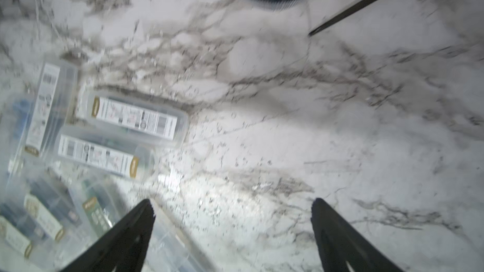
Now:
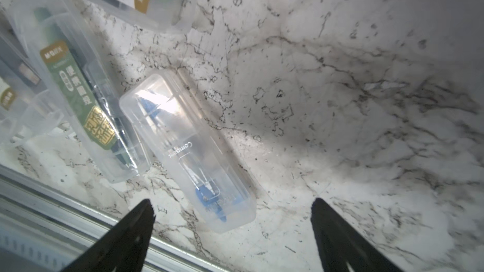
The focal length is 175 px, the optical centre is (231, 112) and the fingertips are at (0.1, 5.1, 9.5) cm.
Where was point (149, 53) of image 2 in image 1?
[139, 190]
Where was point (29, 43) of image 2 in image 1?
[76, 199]
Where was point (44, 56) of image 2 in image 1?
[84, 206]
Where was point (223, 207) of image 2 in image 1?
out of view
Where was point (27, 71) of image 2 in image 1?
[72, 214]
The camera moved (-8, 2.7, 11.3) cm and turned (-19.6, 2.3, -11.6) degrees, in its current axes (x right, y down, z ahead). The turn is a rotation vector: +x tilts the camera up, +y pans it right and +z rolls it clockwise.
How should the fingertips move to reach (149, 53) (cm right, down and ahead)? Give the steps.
Same point in image 1: (139, 190)
Lens distortion: small, but non-square pixels can throw off triangulation
Estimated depth ≈ 12.5 cm
Right of the camera ≈ -5.8 cm
Down from the camera ≈ -3.9 cm
Offset = (right, down, depth) - fingertips = (-5.8, -3.9, 12.5) - (0.1, 5.1, 9.5) = (-5.9, -9.0, 3.0) cm
Between the fingers? no
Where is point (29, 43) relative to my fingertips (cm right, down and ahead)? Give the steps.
Same point in image 1: (76, 199)
Lens distortion: small, but non-square pixels can throw off triangulation
Estimated depth ≈ 12.3 cm
Right of the camera ≈ -14.3 cm
Down from the camera ≈ -4.5 cm
Offset = (right, down, depth) - fingertips = (-14.3, -4.5, 12.3) - (0.1, 5.1, 9.5) = (-14.4, -9.6, 2.8) cm
Between the fingers? no
